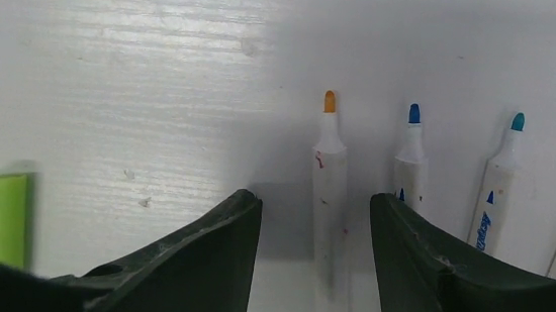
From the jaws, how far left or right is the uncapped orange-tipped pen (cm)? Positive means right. +0.6
